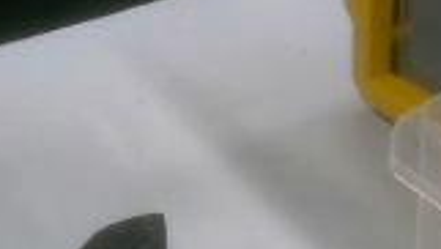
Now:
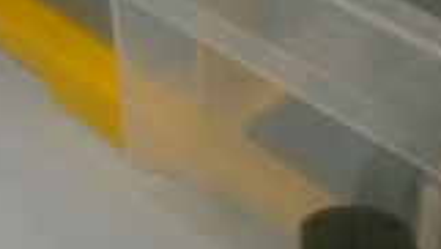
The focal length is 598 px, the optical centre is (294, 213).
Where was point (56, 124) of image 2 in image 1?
out of view
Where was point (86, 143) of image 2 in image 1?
out of view
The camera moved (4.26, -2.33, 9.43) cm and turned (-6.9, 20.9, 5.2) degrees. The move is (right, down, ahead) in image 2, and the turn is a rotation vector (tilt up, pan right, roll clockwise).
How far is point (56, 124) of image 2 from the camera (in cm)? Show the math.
Same point in image 1: out of view, so can't triangulate
Depth ≈ 20.3 cm
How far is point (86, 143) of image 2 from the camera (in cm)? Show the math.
Same point in image 1: out of view, so can't triangulate
Depth ≈ 20.0 cm
